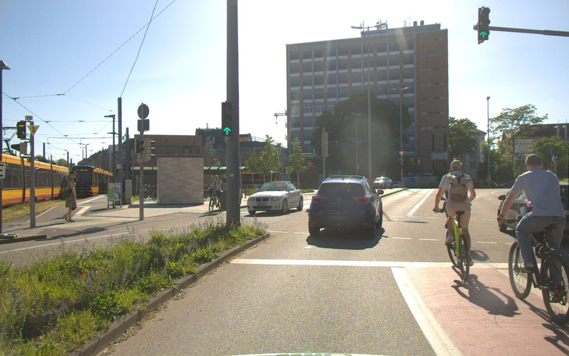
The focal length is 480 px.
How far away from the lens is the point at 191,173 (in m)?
29.8

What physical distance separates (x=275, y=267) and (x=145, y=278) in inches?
104

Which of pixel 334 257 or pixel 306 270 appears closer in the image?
pixel 306 270

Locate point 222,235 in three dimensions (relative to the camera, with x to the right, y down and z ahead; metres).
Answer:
(-1.47, 1.27, 10.51)

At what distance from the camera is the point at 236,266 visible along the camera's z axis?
8.43 metres

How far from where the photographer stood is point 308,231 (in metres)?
12.7

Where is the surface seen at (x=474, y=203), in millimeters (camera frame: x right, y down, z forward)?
(3005, 438, 7784)

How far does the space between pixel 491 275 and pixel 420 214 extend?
1279 centimetres

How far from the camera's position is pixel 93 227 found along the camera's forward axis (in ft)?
55.0

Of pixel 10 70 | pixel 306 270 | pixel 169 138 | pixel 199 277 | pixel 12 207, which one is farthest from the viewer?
pixel 169 138

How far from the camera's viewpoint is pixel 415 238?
40.8ft

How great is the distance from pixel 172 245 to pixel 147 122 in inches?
473

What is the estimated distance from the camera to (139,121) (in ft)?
64.9

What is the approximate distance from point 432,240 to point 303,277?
575 centimetres

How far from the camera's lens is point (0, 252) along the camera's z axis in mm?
10753

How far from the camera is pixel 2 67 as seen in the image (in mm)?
13208

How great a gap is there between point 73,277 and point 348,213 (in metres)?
7.47

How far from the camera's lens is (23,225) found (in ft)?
58.4

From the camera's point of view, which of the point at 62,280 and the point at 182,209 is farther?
the point at 182,209

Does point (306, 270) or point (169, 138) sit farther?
point (169, 138)

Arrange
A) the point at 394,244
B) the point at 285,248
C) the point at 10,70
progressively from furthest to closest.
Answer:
1. the point at 10,70
2. the point at 394,244
3. the point at 285,248

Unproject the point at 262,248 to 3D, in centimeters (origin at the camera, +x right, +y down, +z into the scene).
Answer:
(-57, 152, 1039)

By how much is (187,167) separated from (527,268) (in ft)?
84.3
